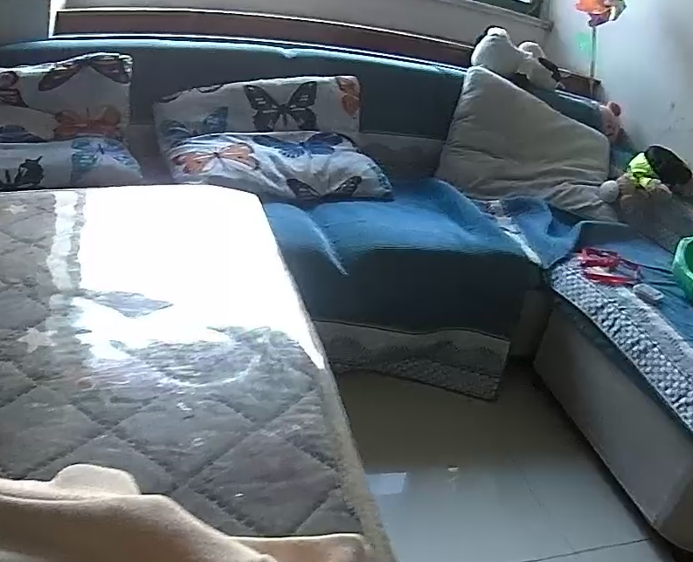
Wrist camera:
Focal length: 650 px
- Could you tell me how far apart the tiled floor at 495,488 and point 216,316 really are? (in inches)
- Approx. 41.8 in
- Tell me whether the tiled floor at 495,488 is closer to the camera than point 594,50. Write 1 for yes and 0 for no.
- 1
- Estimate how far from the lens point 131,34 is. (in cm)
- Approx. 190.4 cm
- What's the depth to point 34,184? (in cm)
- Approx. 147.2 cm
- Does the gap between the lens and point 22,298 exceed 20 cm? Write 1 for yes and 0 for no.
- 1
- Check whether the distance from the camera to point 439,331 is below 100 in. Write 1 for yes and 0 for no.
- 1
